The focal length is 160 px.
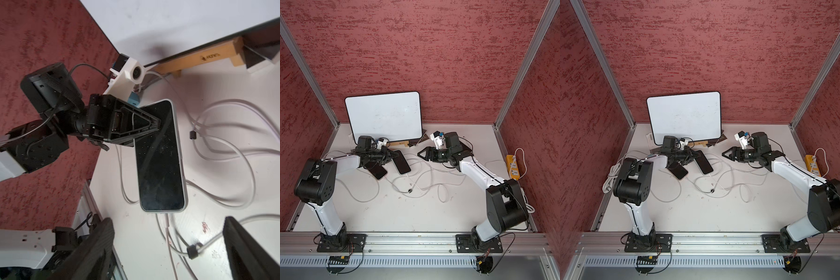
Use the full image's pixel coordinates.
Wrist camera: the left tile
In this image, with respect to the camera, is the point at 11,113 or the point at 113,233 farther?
the point at 11,113

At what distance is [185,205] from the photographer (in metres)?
0.20

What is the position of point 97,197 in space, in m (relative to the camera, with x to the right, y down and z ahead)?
(-0.156, 0.206, 0.645)

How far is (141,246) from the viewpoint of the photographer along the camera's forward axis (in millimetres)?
378

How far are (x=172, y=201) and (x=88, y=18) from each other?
67.9cm

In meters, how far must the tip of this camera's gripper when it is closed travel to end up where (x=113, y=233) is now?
0.04

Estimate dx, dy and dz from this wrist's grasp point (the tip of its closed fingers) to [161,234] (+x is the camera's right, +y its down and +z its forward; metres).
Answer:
(0.031, 0.137, 0.236)

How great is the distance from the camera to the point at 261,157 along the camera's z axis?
0.20 meters

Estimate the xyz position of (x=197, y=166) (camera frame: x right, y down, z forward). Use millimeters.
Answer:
(110, 46, 283)

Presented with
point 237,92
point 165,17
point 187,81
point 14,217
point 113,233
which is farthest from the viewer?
point 14,217

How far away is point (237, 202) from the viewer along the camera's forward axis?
0.698 ft

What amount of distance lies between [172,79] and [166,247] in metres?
0.35

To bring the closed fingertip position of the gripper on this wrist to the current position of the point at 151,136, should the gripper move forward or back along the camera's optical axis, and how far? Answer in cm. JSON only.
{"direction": "forward", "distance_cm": 14.4}

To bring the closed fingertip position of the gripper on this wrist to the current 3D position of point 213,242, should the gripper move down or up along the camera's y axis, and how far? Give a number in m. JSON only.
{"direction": "down", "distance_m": 0.100}

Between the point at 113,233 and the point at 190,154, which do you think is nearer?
the point at 113,233

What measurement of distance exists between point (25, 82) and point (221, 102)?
12.60 inches

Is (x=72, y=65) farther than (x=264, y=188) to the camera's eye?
Yes

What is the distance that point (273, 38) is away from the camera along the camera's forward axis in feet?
0.60

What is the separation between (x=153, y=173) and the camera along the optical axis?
8.99 inches

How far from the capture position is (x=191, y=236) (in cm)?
26.7

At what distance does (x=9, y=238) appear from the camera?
1.287ft

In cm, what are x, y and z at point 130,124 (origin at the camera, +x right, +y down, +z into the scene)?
(-1.4, -2.5, 26.5)

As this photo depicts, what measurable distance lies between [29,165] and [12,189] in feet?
1.58

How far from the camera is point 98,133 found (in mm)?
258

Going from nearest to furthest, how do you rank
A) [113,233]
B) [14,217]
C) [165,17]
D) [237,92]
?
[113,233], [237,92], [165,17], [14,217]

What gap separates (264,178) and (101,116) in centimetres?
25.0

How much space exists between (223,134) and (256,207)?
0.11 metres
